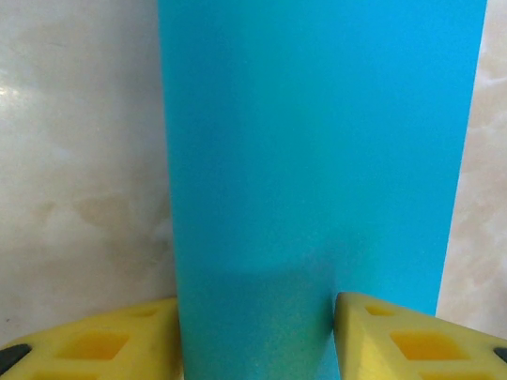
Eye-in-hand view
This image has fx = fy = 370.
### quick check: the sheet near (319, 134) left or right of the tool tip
right

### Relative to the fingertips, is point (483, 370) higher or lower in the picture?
lower

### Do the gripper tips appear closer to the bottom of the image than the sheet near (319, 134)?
yes

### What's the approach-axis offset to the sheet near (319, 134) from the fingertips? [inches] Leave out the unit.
0.3

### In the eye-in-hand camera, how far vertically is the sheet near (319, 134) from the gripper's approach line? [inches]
up 1.7

